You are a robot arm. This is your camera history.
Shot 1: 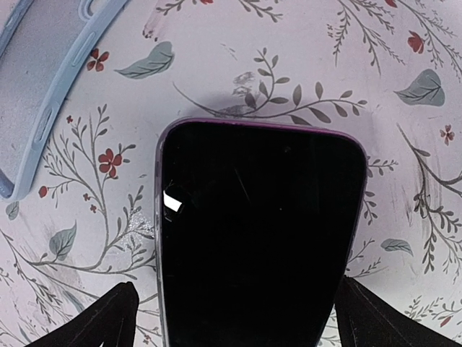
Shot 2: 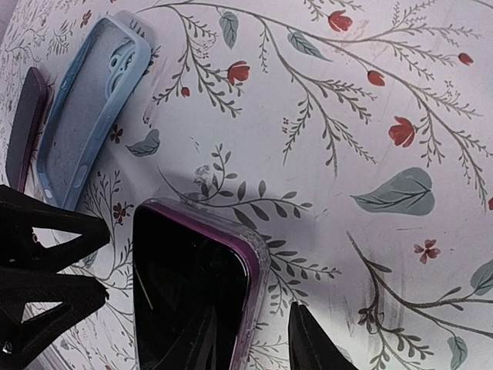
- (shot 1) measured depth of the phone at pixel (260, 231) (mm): 82
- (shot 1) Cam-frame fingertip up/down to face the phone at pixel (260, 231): up
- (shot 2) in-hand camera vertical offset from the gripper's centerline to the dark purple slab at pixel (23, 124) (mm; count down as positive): -57
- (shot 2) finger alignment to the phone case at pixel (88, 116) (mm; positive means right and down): (-111, -63)
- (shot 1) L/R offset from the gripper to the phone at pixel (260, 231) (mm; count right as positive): 8
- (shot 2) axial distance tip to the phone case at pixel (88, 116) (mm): 99
